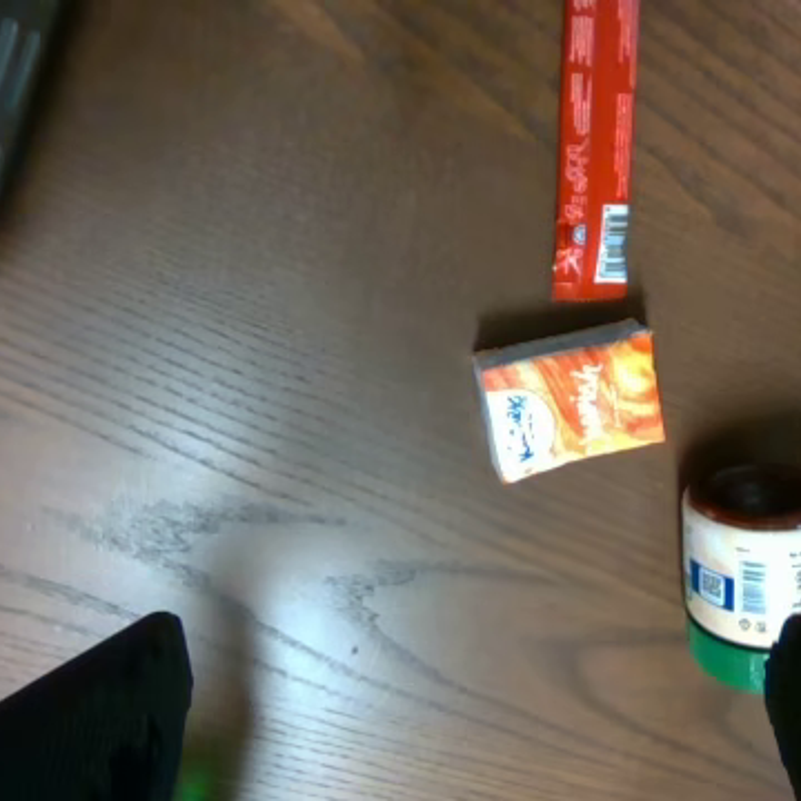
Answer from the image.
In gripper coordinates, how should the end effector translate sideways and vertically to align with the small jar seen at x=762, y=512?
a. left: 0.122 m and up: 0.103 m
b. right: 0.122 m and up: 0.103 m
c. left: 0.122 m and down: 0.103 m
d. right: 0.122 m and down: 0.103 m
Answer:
d
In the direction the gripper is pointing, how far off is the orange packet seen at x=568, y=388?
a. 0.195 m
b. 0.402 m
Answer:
a
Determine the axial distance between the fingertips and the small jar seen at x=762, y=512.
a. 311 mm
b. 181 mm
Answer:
b
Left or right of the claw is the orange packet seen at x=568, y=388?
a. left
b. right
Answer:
b
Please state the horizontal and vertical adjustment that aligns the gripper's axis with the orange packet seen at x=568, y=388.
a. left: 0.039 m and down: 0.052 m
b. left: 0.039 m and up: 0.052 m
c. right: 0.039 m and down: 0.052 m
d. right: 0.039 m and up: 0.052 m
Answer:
c
